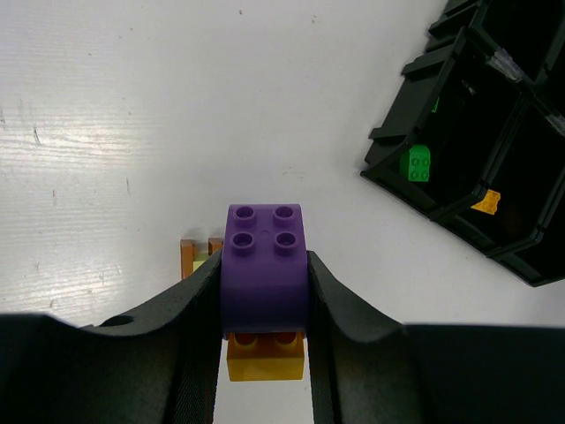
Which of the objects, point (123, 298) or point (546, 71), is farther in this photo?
point (546, 71)

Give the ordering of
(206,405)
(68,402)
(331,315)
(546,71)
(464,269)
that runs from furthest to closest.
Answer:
(464,269) > (546,71) > (206,405) > (331,315) > (68,402)

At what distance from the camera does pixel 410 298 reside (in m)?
0.483

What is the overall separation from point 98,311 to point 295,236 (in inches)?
11.60

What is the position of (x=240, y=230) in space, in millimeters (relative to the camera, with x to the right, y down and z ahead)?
(-17, 7, 144)

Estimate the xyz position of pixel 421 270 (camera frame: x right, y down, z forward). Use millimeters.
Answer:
(197, 79, 483)

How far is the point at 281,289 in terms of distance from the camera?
12.0 centimetres

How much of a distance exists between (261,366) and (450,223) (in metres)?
0.384

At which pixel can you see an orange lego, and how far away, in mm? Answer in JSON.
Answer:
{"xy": [265, 358], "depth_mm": 136}

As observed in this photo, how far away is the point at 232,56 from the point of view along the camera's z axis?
355 millimetres

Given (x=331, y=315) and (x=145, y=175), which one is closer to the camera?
(x=331, y=315)

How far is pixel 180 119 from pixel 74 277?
18.6cm

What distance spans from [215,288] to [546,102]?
0.474 m

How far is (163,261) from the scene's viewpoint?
0.359 meters

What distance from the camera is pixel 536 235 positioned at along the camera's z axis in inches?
17.26

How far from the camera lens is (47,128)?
0.308m

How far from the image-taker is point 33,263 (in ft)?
1.046

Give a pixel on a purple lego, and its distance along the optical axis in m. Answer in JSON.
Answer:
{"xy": [264, 256], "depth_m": 0.130}

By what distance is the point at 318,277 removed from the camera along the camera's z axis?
0.354 feet
